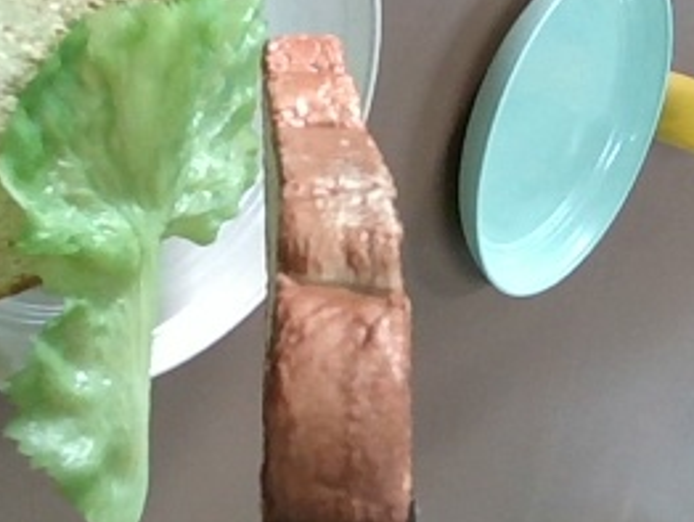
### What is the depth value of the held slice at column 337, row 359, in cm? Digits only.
13.0

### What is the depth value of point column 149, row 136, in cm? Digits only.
28.7

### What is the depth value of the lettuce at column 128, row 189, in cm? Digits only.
28.4

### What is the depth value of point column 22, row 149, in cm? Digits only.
26.5

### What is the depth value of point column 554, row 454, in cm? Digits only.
80.1

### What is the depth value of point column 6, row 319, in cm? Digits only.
32.3

